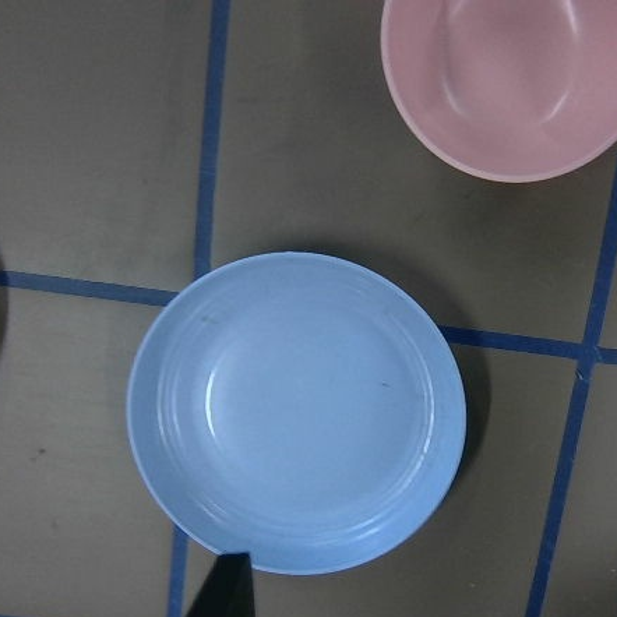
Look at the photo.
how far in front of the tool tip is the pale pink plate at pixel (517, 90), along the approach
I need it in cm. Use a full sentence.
Along where the gripper points, the separation between its tips and the pale pink plate at pixel (517, 90) is 21.4 centimetres.
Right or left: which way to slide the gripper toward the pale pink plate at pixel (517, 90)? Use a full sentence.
With respect to the fingers, the pale pink plate at pixel (517, 90) is located on the right.
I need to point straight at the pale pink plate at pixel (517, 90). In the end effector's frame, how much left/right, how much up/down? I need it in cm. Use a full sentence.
To line the gripper up with the pale pink plate at pixel (517, 90) in its own frame, it should move 6.0 centimetres right and 17.5 centimetres up.
